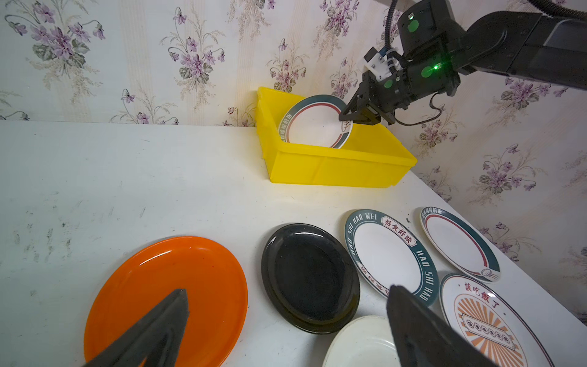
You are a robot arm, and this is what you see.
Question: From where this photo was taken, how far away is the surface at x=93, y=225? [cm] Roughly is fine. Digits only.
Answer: 27

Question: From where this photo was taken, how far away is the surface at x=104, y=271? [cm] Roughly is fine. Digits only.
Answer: 24

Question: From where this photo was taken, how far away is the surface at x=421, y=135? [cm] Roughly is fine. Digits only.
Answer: 72

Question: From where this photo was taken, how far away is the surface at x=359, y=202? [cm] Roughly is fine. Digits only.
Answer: 47

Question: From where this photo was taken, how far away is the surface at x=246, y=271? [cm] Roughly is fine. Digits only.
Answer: 29

